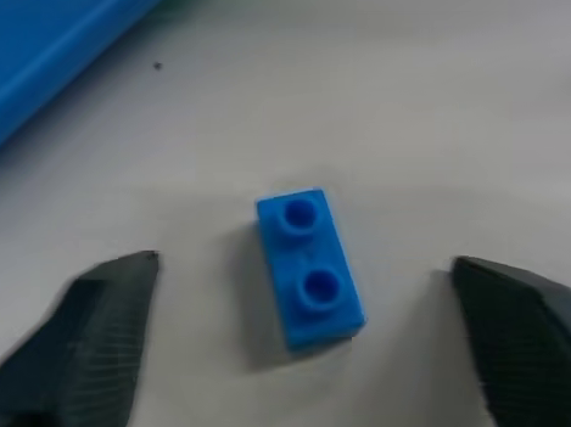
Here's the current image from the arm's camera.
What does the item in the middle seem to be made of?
Hard, shiny plastic
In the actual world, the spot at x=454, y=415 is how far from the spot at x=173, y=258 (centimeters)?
around 6.8 cm
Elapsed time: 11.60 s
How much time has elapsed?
11.60 s
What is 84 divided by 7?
84 divided by 7 is 12.
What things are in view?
A small blue two-stud brick, two black gripper fingers, part of a larger blue object and a tiny dark speck on a pale surface.
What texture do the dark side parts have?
Ridged
